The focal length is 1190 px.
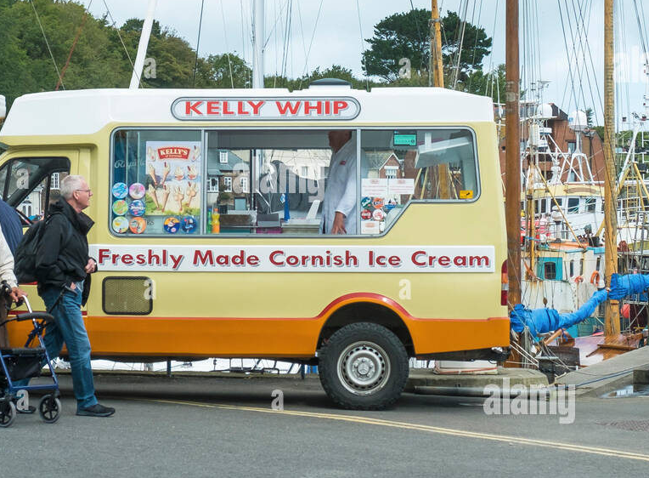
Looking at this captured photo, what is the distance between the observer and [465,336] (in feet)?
37.3

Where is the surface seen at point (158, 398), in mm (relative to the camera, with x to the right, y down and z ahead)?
(-1705, 1636, 12167)

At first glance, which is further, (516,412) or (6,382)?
(516,412)

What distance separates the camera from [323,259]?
11.4 m

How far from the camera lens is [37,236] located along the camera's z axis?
10.1 metres

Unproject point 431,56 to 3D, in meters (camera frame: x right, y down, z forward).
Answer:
(3.64, -6.23, 40.70)

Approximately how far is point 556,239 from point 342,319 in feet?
132

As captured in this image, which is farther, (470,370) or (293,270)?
(470,370)

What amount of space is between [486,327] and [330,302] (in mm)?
1489

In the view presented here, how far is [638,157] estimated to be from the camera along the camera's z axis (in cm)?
6060

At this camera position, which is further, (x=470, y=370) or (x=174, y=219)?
(x=470, y=370)

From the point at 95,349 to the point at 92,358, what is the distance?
0.65ft

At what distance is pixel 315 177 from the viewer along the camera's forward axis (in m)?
11.6

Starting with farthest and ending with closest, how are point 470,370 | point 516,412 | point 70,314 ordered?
point 470,370 > point 516,412 > point 70,314

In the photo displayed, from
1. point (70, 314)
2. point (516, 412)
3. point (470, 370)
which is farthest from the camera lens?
point (470, 370)

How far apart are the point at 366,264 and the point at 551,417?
2322 millimetres

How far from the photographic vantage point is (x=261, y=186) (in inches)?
456

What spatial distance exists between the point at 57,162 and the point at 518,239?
803cm

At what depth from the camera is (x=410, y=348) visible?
38.5ft

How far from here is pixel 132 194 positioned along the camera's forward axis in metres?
11.6

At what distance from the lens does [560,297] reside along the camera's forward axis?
155ft

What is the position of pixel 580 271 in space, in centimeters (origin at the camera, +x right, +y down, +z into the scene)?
(1058, 135, 4957)

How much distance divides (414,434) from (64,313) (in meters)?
3.11
